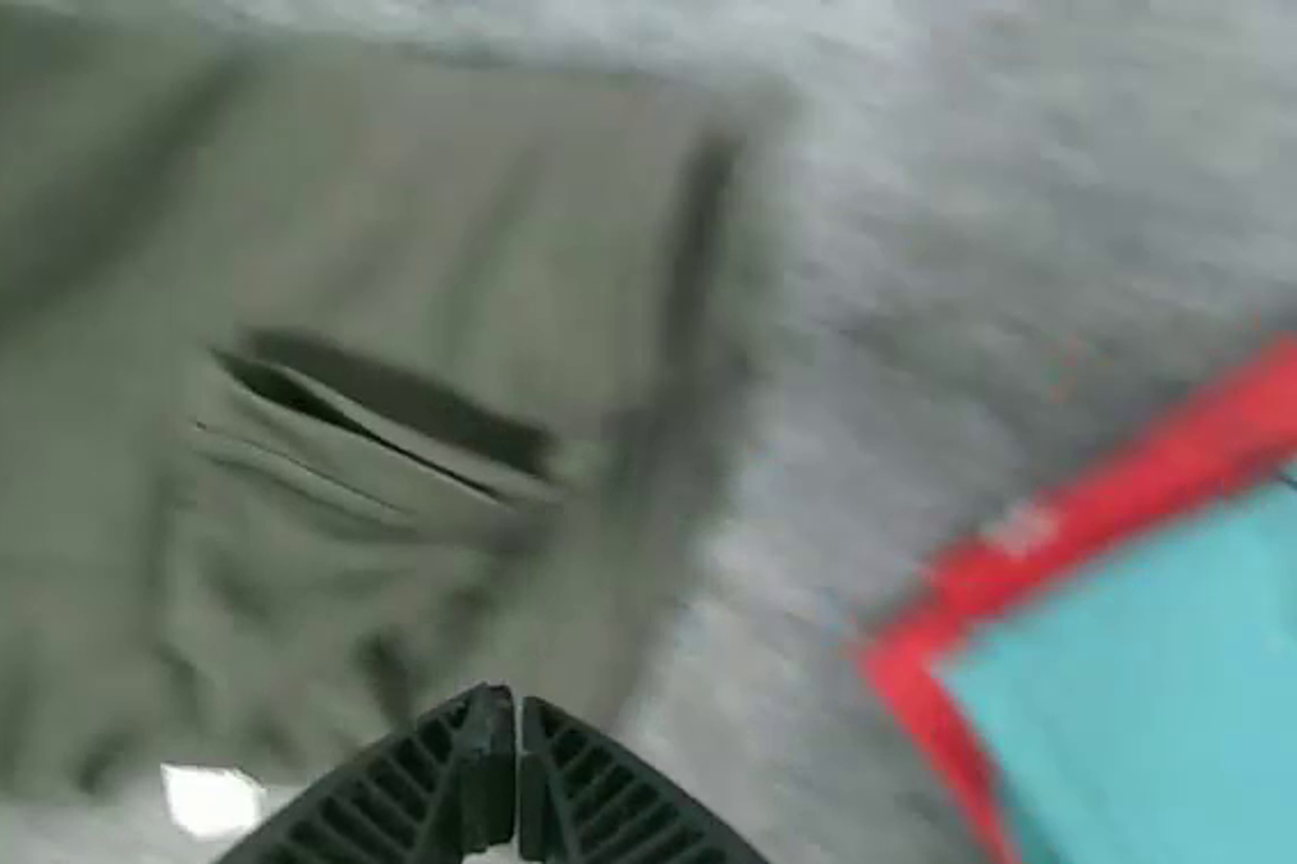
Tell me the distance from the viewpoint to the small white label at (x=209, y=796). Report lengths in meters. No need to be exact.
0.23
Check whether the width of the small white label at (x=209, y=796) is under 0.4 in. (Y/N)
N
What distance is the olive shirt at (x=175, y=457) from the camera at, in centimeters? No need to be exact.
22
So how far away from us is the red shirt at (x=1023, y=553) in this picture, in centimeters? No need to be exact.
20
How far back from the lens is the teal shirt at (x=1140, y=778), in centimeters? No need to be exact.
18
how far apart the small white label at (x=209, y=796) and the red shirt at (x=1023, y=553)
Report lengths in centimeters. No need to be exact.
18
